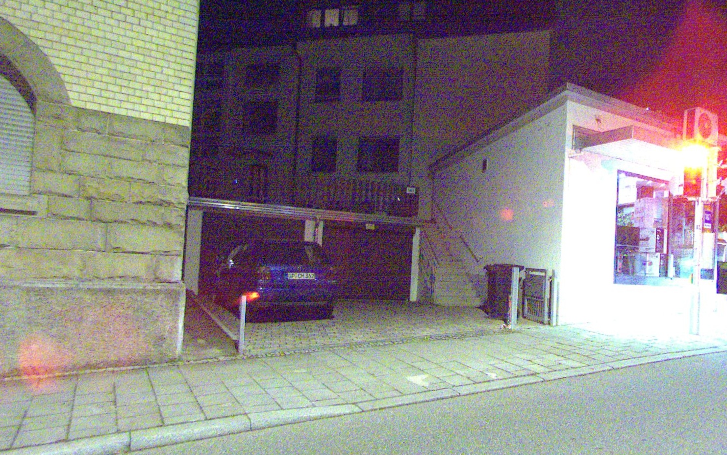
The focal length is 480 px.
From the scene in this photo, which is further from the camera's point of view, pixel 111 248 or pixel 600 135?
pixel 600 135

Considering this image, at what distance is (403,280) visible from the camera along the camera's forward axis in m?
13.7

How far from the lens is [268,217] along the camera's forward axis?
12.7m

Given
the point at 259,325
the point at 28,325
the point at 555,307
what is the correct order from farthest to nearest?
the point at 555,307
the point at 259,325
the point at 28,325

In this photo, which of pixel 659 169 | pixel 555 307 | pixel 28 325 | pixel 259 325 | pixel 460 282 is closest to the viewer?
pixel 28 325

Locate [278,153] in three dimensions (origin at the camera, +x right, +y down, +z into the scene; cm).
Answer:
(-329, -280, 1951)

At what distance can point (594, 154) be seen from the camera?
30.1 ft

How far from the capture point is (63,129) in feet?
17.6

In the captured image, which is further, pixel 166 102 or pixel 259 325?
pixel 259 325

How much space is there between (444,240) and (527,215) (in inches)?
204

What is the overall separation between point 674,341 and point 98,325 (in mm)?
7906

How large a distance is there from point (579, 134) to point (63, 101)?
25.8 feet

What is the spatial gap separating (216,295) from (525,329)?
636cm

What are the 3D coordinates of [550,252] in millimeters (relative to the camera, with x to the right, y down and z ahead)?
(3549, 454, 8889)

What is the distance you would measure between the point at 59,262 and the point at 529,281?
7469mm

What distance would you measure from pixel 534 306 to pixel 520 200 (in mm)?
2264

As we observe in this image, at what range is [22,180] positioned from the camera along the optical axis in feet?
17.5

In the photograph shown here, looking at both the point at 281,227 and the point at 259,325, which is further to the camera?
the point at 281,227

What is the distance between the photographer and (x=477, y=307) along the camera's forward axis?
10566 millimetres

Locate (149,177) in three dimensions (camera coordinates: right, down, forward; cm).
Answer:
(-239, -53, 568)

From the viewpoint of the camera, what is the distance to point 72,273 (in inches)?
212

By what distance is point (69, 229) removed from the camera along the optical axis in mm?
5327

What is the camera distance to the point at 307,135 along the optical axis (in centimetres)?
1960
